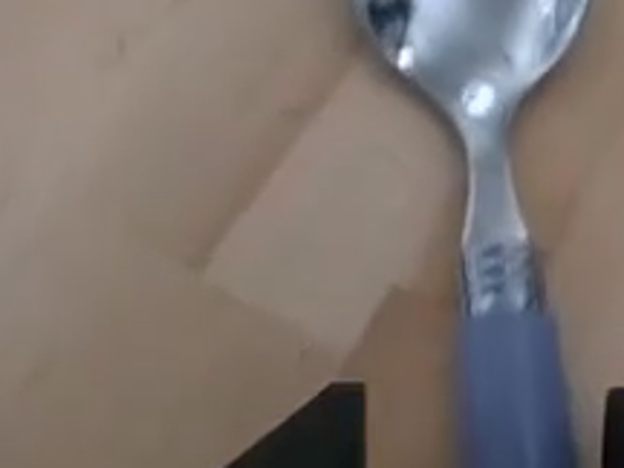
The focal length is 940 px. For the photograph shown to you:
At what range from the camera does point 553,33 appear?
0.120 metres

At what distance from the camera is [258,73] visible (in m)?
0.130

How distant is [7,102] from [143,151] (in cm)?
2.0

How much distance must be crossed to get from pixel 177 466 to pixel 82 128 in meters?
0.047

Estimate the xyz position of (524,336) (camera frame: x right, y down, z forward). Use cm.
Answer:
(2.5, 1.2, 10.9)

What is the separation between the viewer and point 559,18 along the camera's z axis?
12.0 cm

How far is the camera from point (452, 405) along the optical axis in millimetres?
112

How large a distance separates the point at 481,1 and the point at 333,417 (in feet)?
0.191

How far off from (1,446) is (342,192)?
0.170ft

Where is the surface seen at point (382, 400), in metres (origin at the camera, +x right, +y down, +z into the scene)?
(0.009, 0.020, 0.113)

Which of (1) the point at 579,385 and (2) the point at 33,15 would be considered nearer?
(1) the point at 579,385

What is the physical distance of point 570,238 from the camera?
118 mm

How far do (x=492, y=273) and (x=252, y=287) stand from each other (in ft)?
0.099

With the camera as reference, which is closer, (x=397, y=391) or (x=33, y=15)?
(x=397, y=391)

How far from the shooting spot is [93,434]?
115 mm

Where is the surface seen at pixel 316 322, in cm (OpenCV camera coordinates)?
(0.1, 1.1, 11.7)

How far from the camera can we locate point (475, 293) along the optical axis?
4.43 inches

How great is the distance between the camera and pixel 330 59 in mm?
130

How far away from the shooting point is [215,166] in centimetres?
12.5
